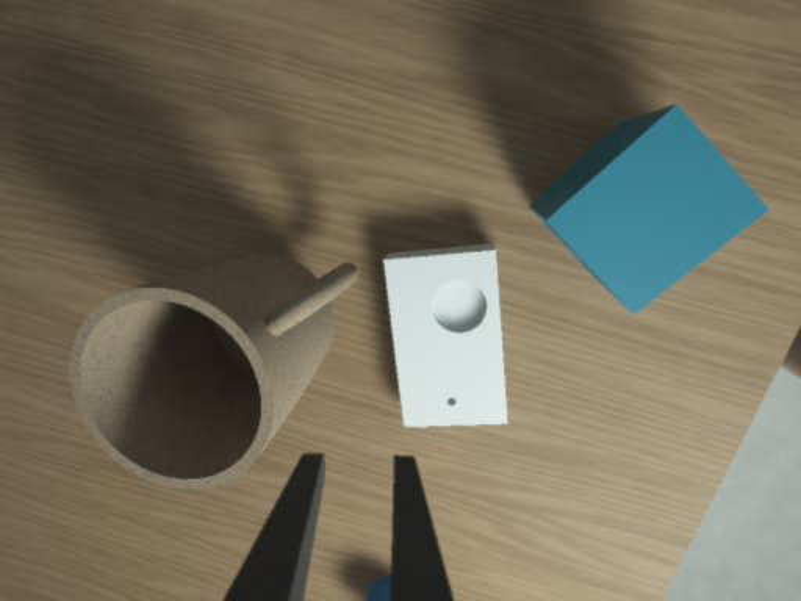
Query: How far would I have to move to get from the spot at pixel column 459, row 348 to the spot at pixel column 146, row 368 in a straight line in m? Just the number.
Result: 0.16
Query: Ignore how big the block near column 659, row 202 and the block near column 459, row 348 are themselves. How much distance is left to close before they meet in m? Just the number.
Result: 0.03
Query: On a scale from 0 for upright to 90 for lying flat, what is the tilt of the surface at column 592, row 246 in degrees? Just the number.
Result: 90
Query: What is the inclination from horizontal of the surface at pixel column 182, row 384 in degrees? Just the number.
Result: 87
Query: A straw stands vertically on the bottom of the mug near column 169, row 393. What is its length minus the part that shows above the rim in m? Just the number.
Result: 0.10
